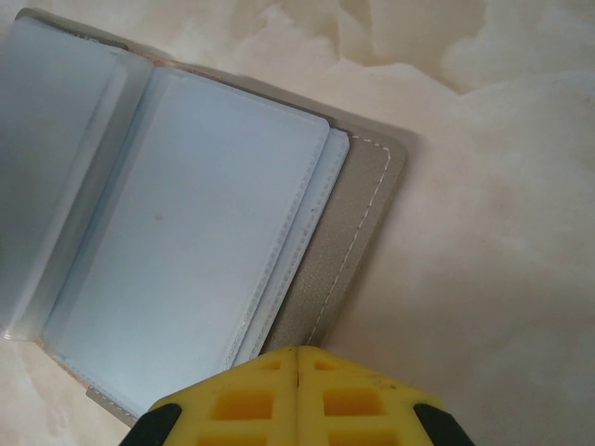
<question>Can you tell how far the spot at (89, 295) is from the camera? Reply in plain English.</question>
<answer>I'd estimate 0.112 m.</answer>
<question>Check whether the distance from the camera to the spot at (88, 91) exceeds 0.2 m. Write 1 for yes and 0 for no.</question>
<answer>0</answer>
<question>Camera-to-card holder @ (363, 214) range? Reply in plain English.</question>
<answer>Maybe 0.095 m.</answer>
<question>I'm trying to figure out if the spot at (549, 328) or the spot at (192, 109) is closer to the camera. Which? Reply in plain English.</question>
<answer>The spot at (549, 328) is closer to the camera.</answer>
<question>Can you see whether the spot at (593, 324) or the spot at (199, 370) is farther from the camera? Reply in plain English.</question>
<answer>The spot at (199, 370) is further away.</answer>
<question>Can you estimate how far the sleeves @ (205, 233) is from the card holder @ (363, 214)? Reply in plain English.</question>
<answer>approx 0.043 m</answer>
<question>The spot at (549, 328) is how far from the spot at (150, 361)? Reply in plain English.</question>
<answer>Straight line: 0.103 m.</answer>
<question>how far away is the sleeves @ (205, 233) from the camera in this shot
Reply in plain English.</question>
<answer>Its depth is about 0.102 m.</answer>
